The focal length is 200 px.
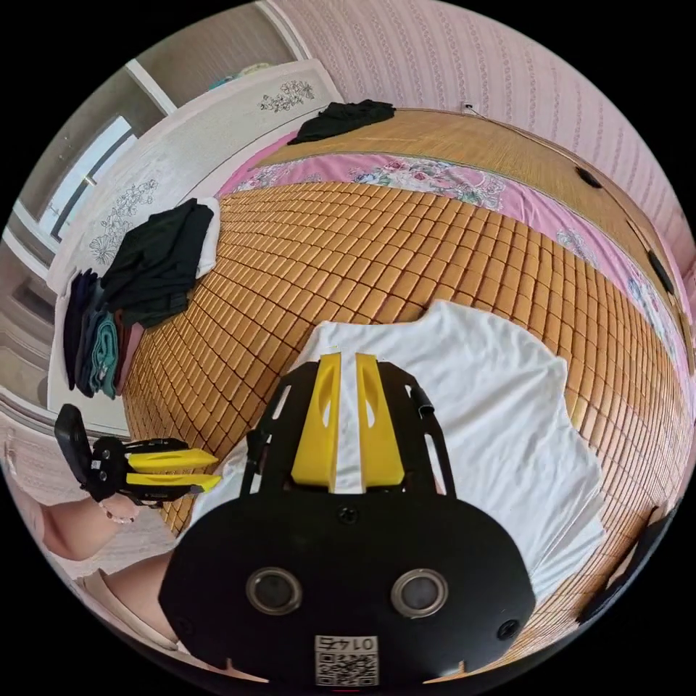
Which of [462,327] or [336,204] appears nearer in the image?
[462,327]

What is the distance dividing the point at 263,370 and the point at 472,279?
0.970ft

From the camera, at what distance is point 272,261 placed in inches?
12.76

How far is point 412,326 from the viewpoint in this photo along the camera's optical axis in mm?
213

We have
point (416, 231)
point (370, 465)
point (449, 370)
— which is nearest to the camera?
point (370, 465)

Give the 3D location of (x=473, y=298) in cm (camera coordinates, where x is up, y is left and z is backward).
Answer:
(6.8, -14.7, -21.0)

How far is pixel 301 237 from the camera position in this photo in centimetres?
32.5

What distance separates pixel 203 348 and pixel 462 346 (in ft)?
1.301

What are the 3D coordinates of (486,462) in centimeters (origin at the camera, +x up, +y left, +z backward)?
(-10.5, -13.5, -15.7)

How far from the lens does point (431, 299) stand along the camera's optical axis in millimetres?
225

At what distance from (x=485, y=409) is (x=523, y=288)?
16.5 centimetres

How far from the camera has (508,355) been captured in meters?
0.173

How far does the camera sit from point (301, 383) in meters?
0.092

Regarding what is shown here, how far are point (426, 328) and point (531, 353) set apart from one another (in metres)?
0.120

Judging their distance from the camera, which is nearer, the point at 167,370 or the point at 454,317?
the point at 454,317

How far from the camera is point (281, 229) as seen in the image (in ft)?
1.155

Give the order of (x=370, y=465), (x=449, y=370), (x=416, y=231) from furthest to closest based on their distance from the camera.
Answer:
(x=416, y=231), (x=449, y=370), (x=370, y=465)

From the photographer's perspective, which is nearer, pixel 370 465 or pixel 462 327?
pixel 370 465

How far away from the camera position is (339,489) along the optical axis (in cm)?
19.0

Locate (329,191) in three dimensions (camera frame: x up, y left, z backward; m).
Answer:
(0.360, 0.045, -0.361)

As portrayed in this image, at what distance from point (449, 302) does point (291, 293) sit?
0.705 feet

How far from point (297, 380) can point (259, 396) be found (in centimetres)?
18.8

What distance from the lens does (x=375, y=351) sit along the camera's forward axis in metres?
0.222
